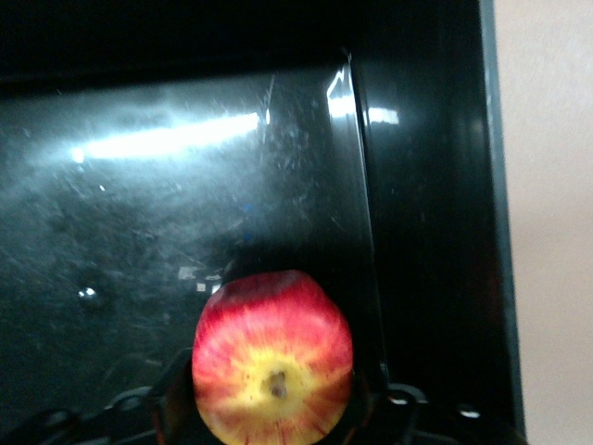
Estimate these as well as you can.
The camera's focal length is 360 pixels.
depth of the apple at (273, 358)
Use centimetres. Leave out the unit. 12.3
So how far away from us is the point at (565, 57) in this picture (centimetres)? Leave out the unit. 19.3
please estimate depth for the point at (125, 214)
Use centimetres. Leave out the unit. 17.8
How far from the camera would you say the point at (346, 133) is (centimetres)? Leave out the unit. 18.4
